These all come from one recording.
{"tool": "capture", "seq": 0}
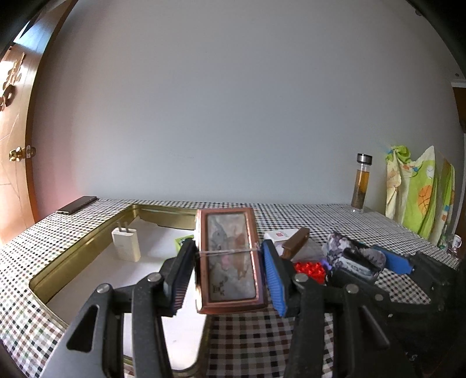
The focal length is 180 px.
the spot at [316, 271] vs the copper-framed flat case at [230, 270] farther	the spot at [316, 271]
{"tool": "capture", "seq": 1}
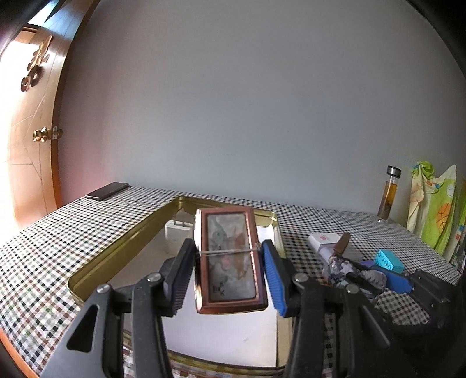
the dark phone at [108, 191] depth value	45 cm
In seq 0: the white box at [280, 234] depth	31 cm
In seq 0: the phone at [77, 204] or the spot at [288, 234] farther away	the phone at [77, 204]
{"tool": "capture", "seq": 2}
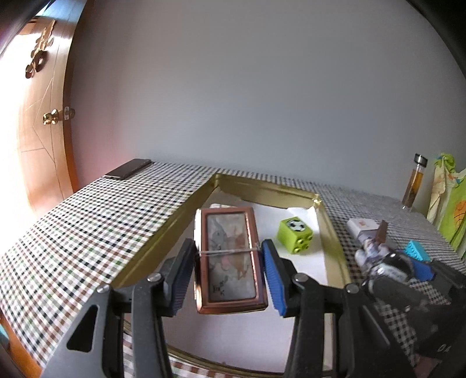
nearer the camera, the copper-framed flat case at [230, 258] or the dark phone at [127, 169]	the copper-framed flat case
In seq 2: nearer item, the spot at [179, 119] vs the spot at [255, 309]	the spot at [255, 309]
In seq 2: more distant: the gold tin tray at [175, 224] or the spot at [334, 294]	the gold tin tray at [175, 224]
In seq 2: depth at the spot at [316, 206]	29 cm
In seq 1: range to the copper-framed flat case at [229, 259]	10 cm
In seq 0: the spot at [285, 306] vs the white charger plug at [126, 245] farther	the white charger plug at [126, 245]
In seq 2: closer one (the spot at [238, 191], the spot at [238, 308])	the spot at [238, 308]
